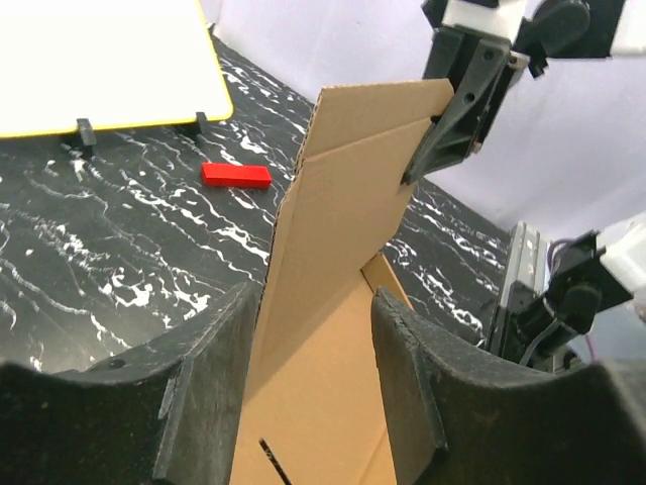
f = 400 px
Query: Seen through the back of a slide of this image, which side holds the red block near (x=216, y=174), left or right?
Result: right
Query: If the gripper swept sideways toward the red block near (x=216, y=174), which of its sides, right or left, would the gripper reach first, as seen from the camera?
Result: right
